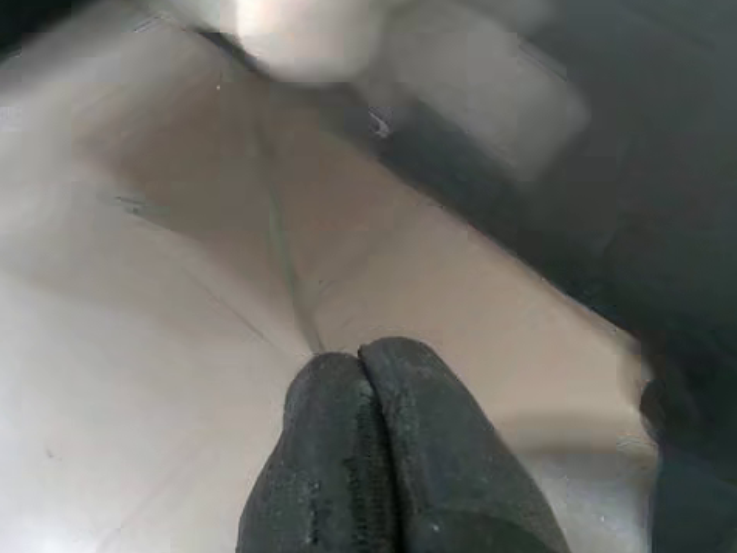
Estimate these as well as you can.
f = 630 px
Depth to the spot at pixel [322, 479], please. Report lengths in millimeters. 66 mm.
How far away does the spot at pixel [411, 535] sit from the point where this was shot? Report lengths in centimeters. 6.2 cm.
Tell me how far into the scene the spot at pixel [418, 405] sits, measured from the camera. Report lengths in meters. 0.077 m.
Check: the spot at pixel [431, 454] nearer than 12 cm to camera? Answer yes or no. Yes.
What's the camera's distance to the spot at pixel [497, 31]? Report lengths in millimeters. 273 mm.
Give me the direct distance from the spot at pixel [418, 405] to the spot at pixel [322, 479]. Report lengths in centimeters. 1.7 cm.
